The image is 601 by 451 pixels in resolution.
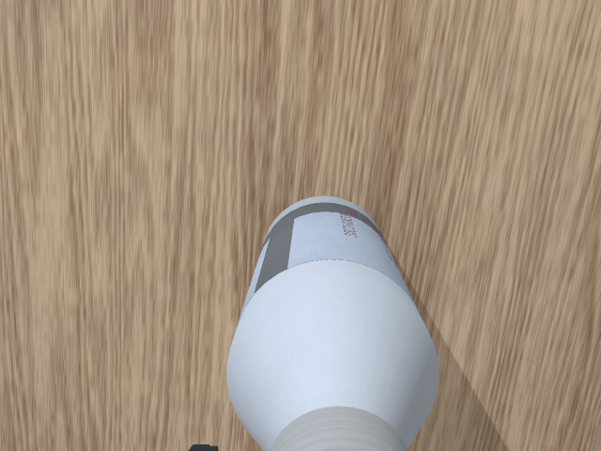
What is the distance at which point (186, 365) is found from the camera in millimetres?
271

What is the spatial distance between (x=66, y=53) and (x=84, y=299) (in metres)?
0.117

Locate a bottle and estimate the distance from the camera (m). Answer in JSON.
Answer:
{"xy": [330, 338], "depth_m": 0.125}

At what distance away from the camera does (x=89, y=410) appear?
278 mm

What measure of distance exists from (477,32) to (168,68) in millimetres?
136

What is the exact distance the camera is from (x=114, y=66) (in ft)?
0.771

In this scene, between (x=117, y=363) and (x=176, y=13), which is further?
(x=117, y=363)

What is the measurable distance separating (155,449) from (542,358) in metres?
0.207

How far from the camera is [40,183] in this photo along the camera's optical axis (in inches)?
9.80

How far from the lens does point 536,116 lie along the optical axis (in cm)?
23.6

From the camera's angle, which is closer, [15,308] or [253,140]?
[253,140]

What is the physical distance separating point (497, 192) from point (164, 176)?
0.155 metres

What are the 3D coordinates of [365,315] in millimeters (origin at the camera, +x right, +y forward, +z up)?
(16, 131, -22)

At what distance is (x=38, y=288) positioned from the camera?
26.2 cm

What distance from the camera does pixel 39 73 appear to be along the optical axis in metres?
0.236

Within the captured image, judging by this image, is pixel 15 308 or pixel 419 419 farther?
pixel 15 308

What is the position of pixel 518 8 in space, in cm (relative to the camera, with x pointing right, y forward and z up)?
(9.3, 22.6, 9.2)

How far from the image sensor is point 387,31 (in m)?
0.229
